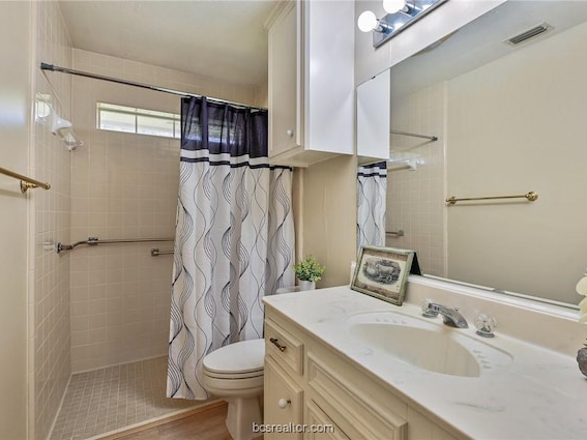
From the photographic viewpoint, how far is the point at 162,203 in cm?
253

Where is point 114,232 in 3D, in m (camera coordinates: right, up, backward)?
(-1.44, -0.10, -2.35)

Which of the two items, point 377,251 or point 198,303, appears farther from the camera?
point 198,303

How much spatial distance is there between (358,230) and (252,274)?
803 mm

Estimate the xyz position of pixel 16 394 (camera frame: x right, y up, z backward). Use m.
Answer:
(-1.06, -0.67, -1.12)

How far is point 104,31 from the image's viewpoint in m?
1.93

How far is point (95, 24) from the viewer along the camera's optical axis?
186cm

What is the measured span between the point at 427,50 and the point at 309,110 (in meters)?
0.55

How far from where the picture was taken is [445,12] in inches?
44.5

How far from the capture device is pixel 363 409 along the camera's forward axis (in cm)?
73

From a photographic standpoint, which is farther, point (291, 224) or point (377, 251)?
point (291, 224)

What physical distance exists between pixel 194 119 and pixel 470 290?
5.61 ft

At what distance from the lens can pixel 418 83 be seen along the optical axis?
127cm

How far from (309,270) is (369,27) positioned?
1251mm

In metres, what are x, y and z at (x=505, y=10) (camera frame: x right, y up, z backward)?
(0.70, 0.69, -0.97)

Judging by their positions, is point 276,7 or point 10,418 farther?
point 276,7

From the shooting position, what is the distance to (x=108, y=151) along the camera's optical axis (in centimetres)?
232

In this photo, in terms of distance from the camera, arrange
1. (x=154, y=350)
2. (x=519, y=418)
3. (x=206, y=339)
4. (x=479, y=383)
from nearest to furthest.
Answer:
(x=519, y=418) < (x=479, y=383) < (x=206, y=339) < (x=154, y=350)

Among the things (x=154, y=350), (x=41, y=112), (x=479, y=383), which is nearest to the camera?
(x=479, y=383)

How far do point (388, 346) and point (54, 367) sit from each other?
1.88 metres

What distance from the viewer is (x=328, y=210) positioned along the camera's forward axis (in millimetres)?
1781

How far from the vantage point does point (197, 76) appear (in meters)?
2.56

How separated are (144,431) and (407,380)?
5.58 feet
